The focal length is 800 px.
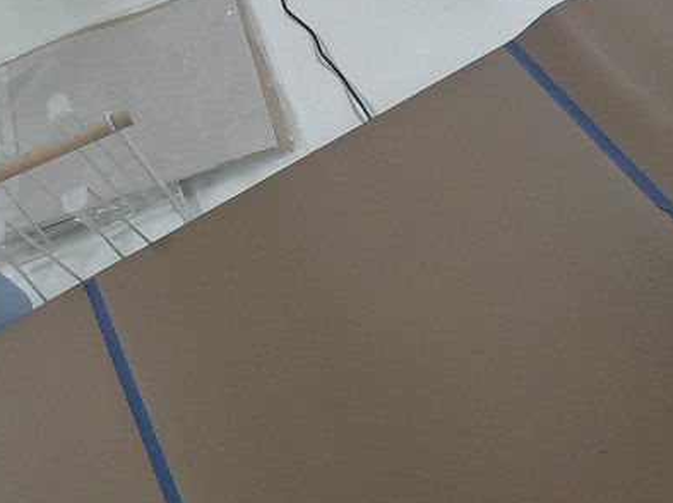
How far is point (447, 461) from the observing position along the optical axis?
0.52 meters

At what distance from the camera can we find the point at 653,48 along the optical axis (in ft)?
2.09

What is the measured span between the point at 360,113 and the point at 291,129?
0.07 metres

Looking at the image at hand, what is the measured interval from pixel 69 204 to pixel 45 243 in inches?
3.98

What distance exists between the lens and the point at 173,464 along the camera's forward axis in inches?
22.14

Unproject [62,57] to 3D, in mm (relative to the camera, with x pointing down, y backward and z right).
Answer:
(-224, -924, -315)

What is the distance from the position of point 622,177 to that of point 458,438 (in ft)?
0.76

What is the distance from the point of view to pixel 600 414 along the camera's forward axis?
511 mm

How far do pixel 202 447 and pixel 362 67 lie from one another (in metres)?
0.44

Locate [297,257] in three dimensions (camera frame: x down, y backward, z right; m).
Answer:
(0.005, -0.619, -0.030)

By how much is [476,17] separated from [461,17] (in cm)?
1.6

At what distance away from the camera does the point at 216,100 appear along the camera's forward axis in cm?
84.1

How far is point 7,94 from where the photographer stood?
2.998ft

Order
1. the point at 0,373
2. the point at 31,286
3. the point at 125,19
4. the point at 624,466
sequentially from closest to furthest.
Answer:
1. the point at 624,466
2. the point at 0,373
3. the point at 31,286
4. the point at 125,19

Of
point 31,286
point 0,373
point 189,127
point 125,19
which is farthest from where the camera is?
point 125,19

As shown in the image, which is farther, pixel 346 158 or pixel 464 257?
pixel 346 158

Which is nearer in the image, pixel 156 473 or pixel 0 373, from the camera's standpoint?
pixel 156 473

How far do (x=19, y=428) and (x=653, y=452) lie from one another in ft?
1.47

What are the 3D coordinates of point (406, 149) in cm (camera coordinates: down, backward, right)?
(-8.3, -64.4, 5.7)

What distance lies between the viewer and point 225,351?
595 mm

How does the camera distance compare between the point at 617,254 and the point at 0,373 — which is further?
the point at 0,373

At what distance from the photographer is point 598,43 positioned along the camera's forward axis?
651 millimetres

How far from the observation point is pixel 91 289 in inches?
25.59
